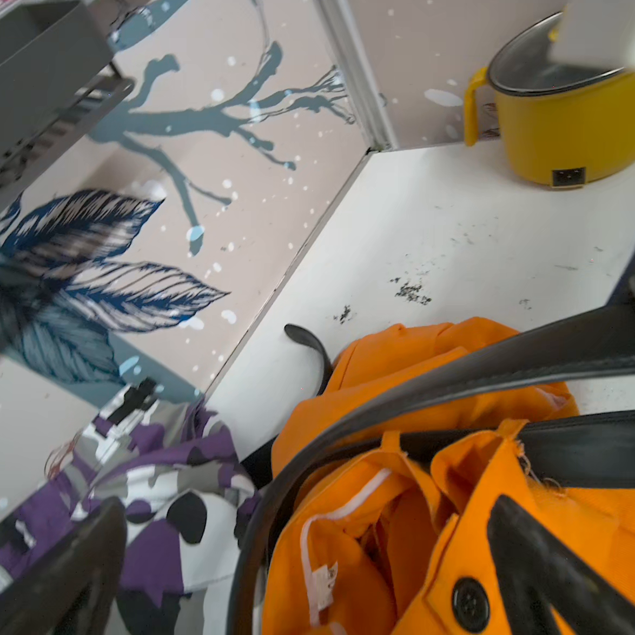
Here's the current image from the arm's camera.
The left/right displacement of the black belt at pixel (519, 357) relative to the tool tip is 7 cm to the right.
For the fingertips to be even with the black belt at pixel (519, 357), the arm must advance 3 cm.
